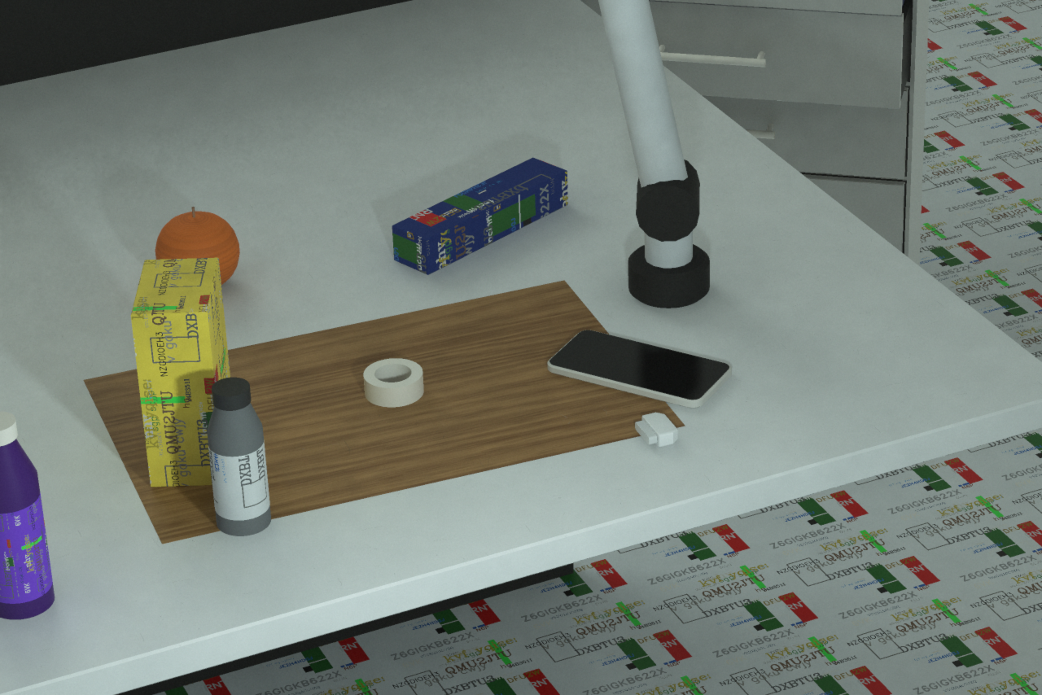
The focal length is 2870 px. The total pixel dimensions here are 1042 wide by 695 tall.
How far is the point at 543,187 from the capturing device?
107.96 inches

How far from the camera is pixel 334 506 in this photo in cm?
232.3

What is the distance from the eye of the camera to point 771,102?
13.104 ft

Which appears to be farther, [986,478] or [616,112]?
[986,478]

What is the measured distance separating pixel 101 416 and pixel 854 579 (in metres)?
1.467

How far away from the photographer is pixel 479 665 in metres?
3.542

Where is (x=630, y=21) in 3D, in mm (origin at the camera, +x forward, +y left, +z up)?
(2468, -94, 280)

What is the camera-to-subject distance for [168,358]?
229.7 cm

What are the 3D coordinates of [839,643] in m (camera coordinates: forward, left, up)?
(3.555, -0.395, -0.367)

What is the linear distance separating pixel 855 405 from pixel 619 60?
1.193 feet

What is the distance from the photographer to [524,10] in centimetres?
319.9

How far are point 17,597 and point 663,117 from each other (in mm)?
722

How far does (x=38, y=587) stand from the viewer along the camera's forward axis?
219.4 centimetres

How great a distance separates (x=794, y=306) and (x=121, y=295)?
0.618 meters

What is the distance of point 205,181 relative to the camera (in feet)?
9.359

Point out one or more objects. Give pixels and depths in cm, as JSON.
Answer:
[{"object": "box", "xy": [179, 364], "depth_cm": 230.0}, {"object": "plug", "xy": [657, 430], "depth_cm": 238.3}]

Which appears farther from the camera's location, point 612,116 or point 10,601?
point 612,116
